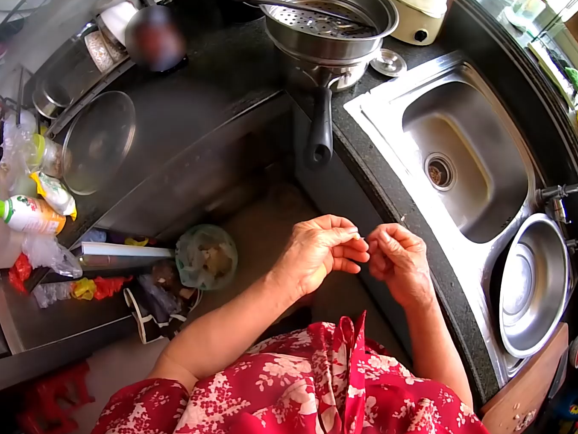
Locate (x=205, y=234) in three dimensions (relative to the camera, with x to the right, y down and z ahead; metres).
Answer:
(-0.329, 0.067, 0.993)

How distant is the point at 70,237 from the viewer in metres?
0.432

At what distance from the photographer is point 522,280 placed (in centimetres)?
48.9

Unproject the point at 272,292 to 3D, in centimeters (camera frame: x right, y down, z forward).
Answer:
(-1.8, 8.4, 28.5)

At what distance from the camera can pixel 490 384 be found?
382 millimetres

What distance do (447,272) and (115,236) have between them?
962 mm

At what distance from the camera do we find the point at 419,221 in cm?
43.1

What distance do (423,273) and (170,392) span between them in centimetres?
30.7

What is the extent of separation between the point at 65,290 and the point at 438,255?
101.7 cm

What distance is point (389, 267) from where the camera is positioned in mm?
322

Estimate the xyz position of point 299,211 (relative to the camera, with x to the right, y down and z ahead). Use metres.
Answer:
(0.048, -0.026, 1.180)

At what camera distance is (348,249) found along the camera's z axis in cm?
33.7

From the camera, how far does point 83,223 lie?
1.431 ft

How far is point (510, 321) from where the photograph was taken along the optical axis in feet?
1.563

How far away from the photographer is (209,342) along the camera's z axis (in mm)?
273
